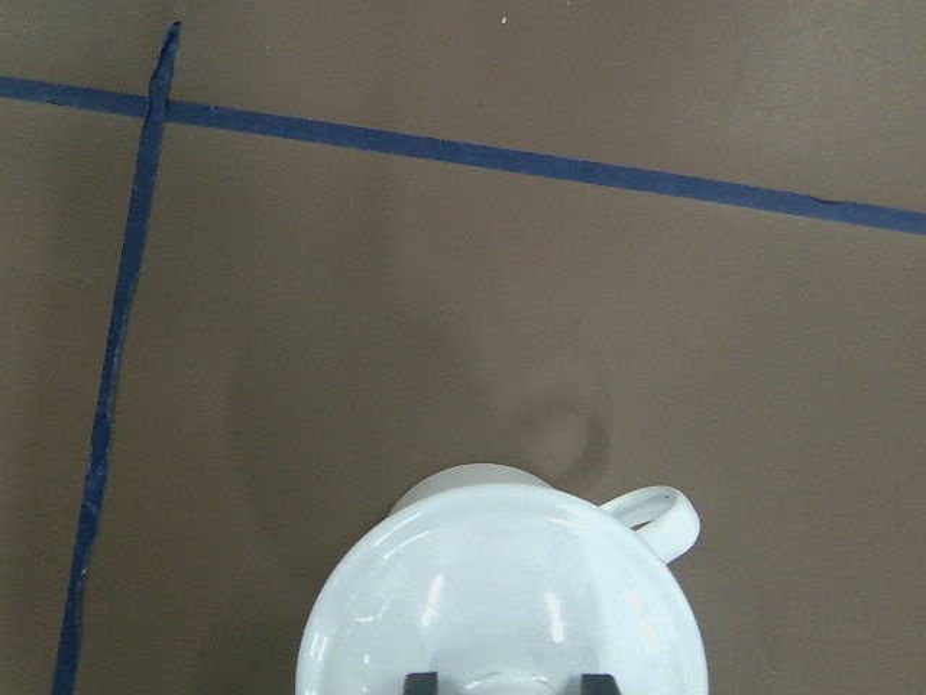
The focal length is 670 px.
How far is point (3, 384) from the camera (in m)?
0.298
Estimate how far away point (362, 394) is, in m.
0.298
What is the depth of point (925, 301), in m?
0.297
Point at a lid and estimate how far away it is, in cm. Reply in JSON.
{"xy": [499, 582], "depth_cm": 17.0}
